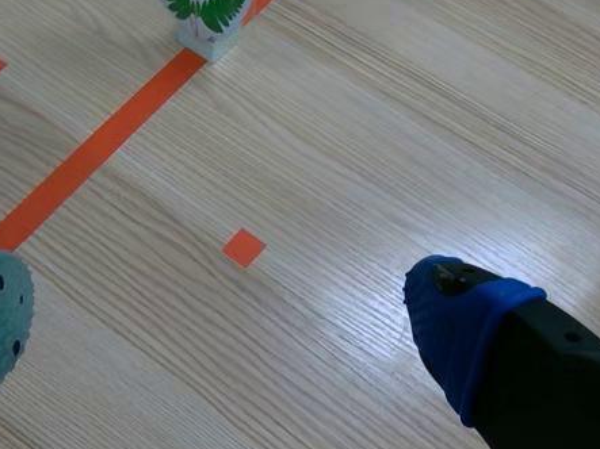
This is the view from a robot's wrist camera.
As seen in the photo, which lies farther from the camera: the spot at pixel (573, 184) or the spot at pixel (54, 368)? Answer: the spot at pixel (573, 184)
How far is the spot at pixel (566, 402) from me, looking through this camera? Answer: approximately 0.078m
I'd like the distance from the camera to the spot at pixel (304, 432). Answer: approximately 0.282m
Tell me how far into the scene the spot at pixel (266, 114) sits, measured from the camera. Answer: approximately 0.365m
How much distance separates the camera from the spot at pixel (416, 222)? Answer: approximately 0.347m
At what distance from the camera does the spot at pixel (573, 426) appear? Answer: approximately 0.077m
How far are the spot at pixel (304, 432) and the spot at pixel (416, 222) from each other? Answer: approximately 0.150m
